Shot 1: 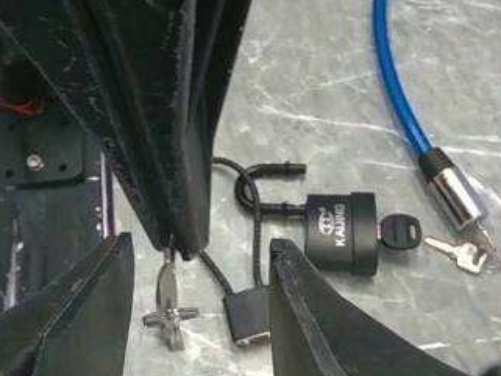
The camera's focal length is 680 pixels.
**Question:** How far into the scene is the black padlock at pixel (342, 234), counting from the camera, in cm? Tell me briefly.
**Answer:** Its depth is about 45.8 centimeters.

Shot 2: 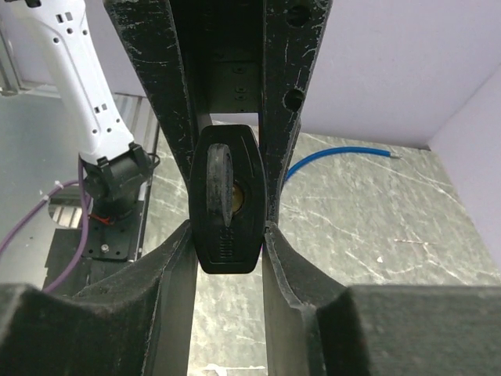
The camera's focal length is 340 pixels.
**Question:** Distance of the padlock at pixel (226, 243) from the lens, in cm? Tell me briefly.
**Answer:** Estimated at 12.8 centimeters.

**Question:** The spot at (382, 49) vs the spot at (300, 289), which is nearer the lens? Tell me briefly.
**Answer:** The spot at (300, 289) is closest.

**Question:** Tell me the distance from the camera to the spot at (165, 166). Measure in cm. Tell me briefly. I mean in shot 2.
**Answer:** 65.5 centimeters, roughly.

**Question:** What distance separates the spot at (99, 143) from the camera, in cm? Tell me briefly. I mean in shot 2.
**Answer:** Depth: 42.8 centimeters.

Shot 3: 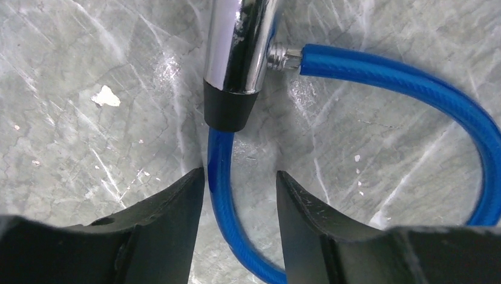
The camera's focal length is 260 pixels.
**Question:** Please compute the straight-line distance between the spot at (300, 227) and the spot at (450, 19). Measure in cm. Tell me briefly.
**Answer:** About 11.0 centimeters apart.

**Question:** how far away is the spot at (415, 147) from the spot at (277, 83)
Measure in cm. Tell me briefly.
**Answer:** My estimate is 9.0 centimeters.

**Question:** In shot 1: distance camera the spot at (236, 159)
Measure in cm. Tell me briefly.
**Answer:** Looks like 51.3 centimeters.

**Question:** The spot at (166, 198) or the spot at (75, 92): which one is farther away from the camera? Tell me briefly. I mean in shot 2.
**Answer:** Looks like the spot at (166, 198).

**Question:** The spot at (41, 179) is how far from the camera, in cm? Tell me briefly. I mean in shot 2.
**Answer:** The depth is 56.9 centimeters.

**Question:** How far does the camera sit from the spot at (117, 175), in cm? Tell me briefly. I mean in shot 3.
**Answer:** It's 15.2 centimeters away.

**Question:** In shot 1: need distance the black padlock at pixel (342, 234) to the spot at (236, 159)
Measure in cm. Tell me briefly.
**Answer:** ~10.5 centimeters

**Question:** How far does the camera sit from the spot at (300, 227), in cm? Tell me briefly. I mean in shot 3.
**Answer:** The spot at (300, 227) sits about 7.8 centimeters away.

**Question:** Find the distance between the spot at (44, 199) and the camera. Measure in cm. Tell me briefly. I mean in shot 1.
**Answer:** About 49.6 centimeters.

